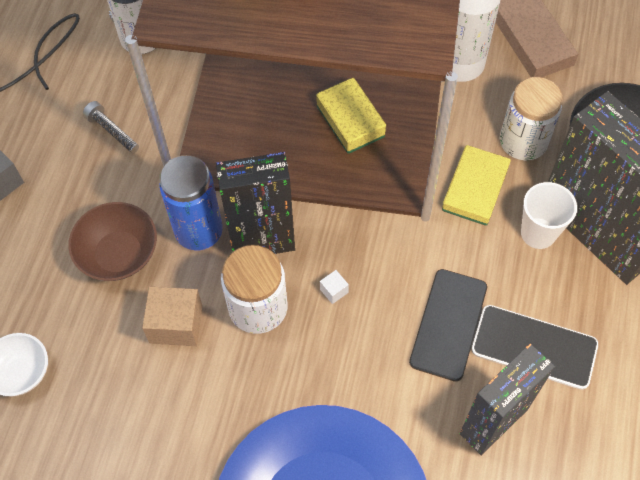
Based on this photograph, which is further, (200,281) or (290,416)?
(200,281)

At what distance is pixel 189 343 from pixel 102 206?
0.750ft

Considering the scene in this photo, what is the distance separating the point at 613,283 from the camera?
1.257 meters

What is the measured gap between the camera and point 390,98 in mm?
1385

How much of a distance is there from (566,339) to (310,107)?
492 millimetres

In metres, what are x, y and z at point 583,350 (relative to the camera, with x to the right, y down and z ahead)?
(0.338, 0.142, 1.205)

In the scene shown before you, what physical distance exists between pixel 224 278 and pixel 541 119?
474mm

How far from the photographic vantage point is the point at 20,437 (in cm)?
117.0

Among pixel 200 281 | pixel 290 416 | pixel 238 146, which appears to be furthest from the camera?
pixel 238 146

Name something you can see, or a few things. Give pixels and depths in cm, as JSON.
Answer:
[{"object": "bowl", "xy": [21, 363], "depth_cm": 121.0}, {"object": "bolt", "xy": [99, 117], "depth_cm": 136.3}]

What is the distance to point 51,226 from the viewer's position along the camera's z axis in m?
1.305

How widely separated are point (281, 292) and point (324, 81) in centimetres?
38.9

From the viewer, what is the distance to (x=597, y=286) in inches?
49.41

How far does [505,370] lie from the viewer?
1030mm

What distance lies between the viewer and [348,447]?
115.2cm

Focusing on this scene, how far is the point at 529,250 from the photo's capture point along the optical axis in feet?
4.201

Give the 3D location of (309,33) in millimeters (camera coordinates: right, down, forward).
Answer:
(-12, -230, 1048)

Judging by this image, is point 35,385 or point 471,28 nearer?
point 35,385
